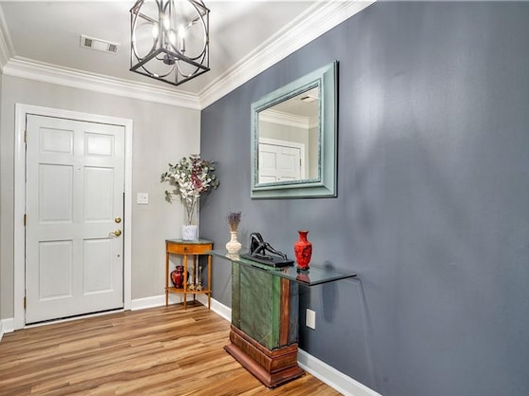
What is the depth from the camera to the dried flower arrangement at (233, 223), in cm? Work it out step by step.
Opposite edges: (234, 212), (234, 231)
Real size across the view ~ 16.6 cm
Size in the image = 231 - 212 = 19 px
Focal length ~ 300 px
Distance = focal length * real size / size in the image = 300 * 16.6 / 19 = 262.1 cm
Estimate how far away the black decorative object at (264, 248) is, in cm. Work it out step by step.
Opposite edges: (249, 248), (294, 263)
Real size across the view ~ 34.6 cm
Size in the image = sqrt((294 - 249)**2 + (263 - 248)**2) = 47 px
Distance = focal length * real size / size in the image = 300 * 34.6 / 47 = 220.9 cm
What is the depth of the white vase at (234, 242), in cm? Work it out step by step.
Opposite edges: (236, 231), (228, 254)
Real size across the view ~ 20.2 cm
Size in the image = sqrt((236 - 228)**2 + (254 - 231)**2) = 24 px
Distance = focal length * real size / size in the image = 300 * 20.2 / 24 = 252.5 cm
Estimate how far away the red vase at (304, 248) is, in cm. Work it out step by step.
Opposite edges: (303, 230), (303, 271)
Real size across the view ~ 25.9 cm
Size in the image = 271 - 230 = 41 px
Distance = focal length * real size / size in the image = 300 * 25.9 / 41 = 189.5 cm
